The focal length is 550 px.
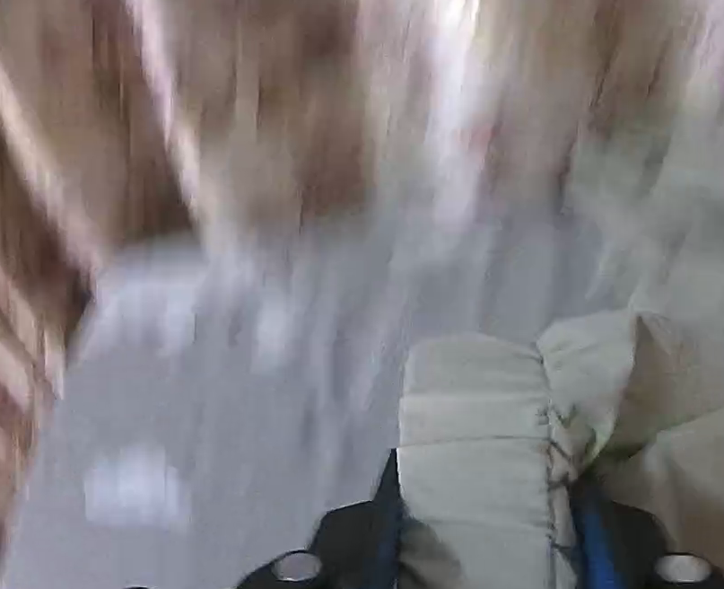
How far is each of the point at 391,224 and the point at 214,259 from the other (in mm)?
143

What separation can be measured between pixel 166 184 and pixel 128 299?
0.449 feet

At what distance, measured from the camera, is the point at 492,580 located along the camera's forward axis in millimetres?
88

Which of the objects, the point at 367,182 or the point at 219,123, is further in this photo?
the point at 367,182

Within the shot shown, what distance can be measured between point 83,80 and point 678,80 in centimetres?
50.9

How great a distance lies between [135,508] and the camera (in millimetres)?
281

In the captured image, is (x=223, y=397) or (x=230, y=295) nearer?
(x=223, y=397)

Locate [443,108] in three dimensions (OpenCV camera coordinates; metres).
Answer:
(0.054, -0.133, 0.377)

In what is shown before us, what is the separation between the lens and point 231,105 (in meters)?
0.387

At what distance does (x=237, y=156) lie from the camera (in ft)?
1.349

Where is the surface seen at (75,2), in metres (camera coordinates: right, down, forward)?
(-0.240, -0.228, 0.355)

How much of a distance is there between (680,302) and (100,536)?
347 millimetres

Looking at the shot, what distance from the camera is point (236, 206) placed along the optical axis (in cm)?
43.6

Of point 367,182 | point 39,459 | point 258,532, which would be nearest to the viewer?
point 258,532

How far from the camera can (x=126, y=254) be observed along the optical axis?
479mm

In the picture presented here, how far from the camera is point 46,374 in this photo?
1.776 feet

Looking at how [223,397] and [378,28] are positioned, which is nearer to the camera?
[223,397]

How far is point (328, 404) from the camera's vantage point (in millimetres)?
309

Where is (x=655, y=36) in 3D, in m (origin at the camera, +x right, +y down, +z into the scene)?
(0.239, -0.230, 0.393)

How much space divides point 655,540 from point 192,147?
39.0 centimetres

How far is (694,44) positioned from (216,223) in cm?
42.9

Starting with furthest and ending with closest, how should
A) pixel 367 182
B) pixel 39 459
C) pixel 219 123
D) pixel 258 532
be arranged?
pixel 367 182 > pixel 219 123 > pixel 39 459 > pixel 258 532

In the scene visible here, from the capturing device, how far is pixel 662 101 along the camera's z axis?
0.431 meters
